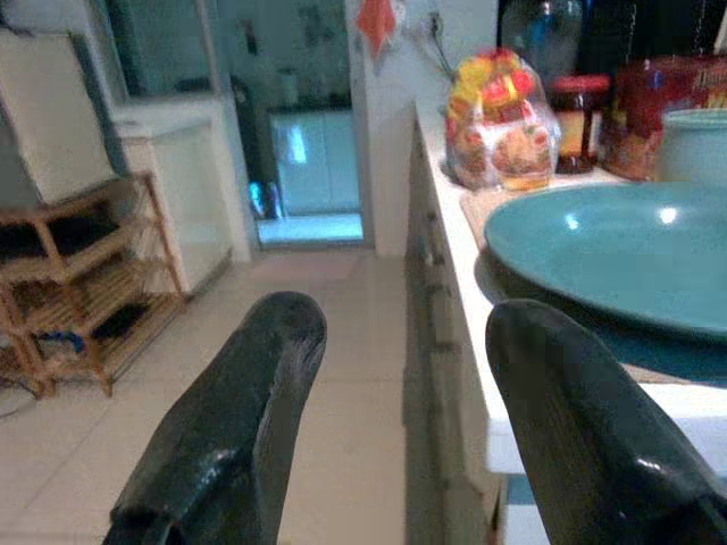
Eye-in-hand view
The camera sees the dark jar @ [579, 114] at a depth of 20.6 in.
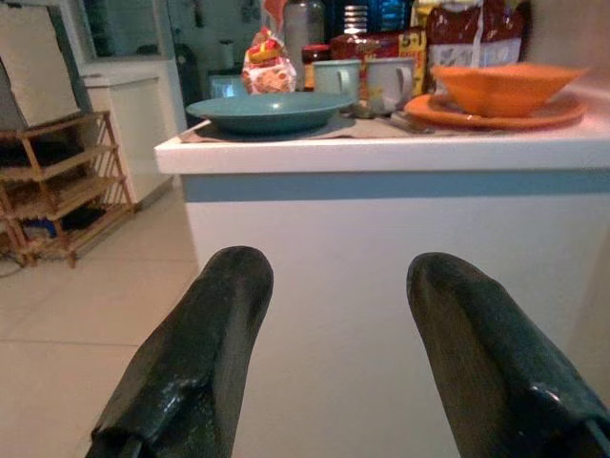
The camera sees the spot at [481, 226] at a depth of 19.2 in.
